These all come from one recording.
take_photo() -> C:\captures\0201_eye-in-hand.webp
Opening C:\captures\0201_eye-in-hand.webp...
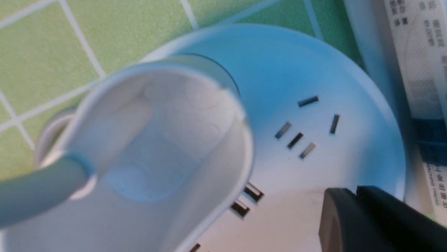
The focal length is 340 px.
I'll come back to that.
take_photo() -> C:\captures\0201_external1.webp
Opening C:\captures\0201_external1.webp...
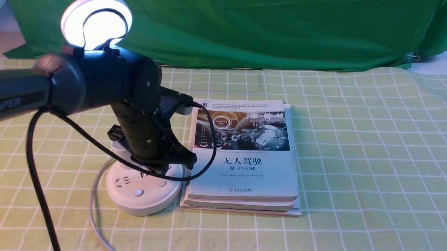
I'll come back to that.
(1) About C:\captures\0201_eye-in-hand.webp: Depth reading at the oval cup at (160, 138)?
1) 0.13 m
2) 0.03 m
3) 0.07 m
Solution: 1
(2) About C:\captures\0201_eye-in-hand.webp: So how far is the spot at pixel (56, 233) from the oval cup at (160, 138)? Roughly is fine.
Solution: 0.05 m
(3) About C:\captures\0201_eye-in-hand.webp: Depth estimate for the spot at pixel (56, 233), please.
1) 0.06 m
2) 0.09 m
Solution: 2
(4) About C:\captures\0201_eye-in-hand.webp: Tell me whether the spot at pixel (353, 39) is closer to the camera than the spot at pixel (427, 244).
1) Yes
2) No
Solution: 2
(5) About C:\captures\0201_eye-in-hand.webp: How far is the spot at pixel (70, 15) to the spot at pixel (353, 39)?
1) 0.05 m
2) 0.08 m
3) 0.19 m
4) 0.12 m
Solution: 4
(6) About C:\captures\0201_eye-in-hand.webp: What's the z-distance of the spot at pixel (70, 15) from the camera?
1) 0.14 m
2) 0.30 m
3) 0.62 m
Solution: 1
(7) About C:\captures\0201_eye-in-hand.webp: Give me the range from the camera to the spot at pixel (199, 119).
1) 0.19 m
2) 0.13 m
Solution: 2
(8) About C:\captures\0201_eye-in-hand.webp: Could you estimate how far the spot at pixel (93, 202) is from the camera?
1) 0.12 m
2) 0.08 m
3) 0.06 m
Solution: 1
